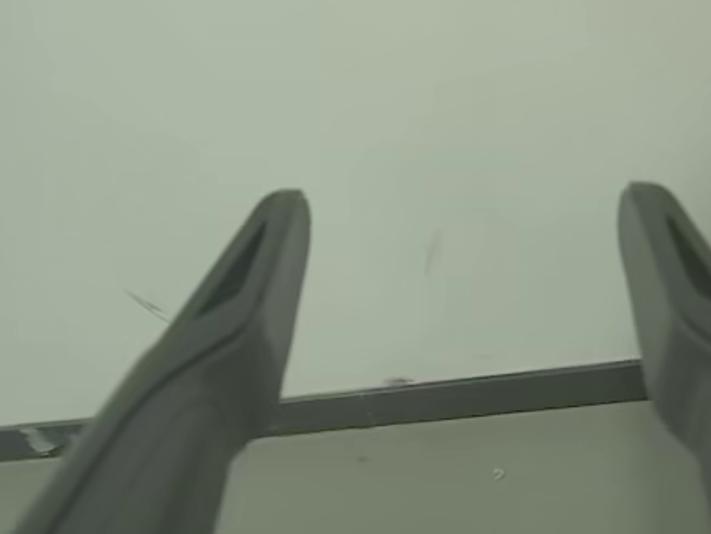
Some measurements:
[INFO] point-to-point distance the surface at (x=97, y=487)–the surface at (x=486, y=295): 22.6 in
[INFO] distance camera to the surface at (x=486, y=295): 24.9 in
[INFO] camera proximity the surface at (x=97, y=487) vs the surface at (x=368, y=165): the surface at (x=97, y=487)
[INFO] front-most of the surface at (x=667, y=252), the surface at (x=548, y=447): the surface at (x=667, y=252)
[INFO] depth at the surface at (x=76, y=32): 21.2 in
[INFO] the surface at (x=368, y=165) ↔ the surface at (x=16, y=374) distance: 17.3 in
